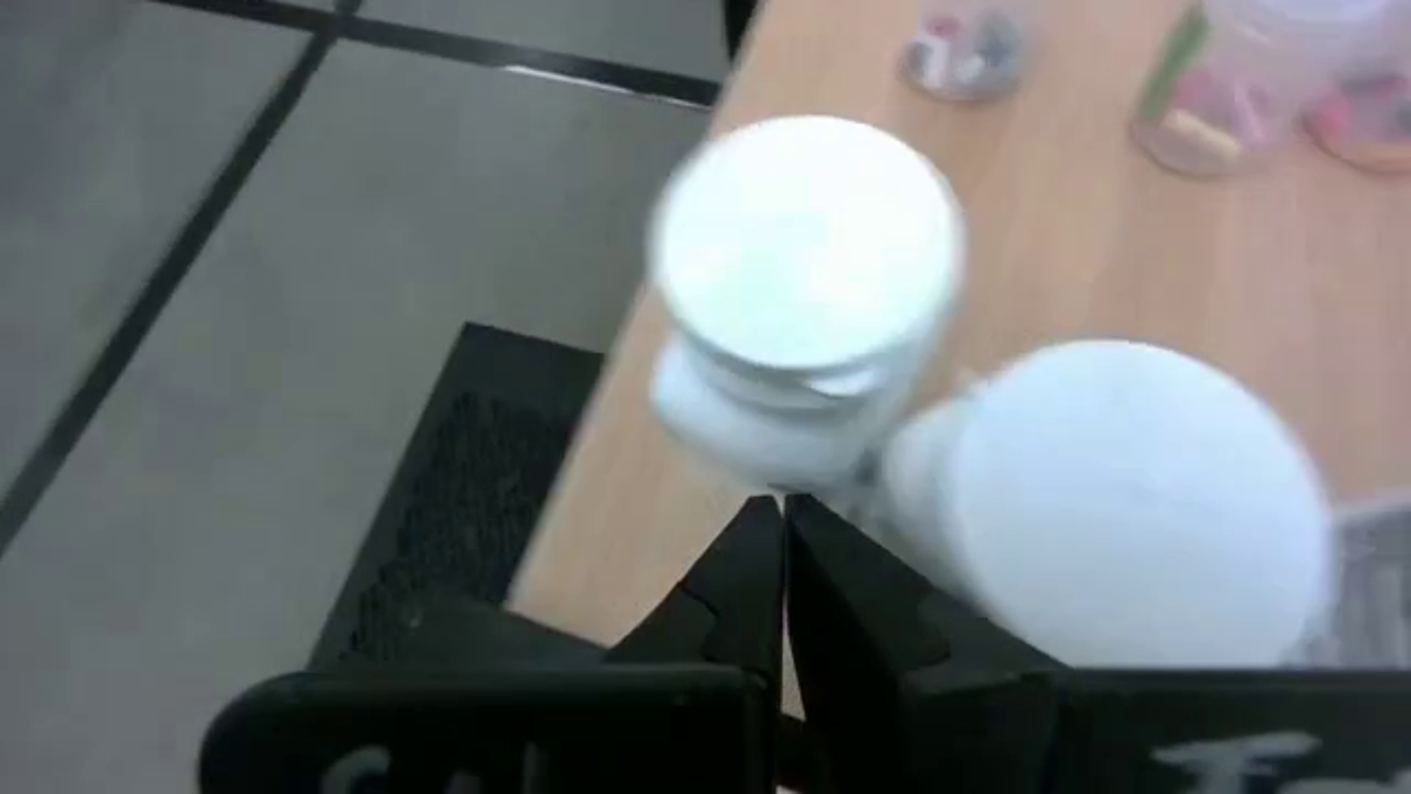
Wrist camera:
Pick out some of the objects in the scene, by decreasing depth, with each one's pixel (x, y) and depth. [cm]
1. black floor mat: [457, 517], 58.9 cm
2. clear plastic cup: [960, 49], 19.5 cm
3. clear plastic cup: [1229, 87], 17.5 cm
4. white plastic bottle: [808, 270], 8.3 cm
5. white plastic bottle: [1114, 503], 7.3 cm

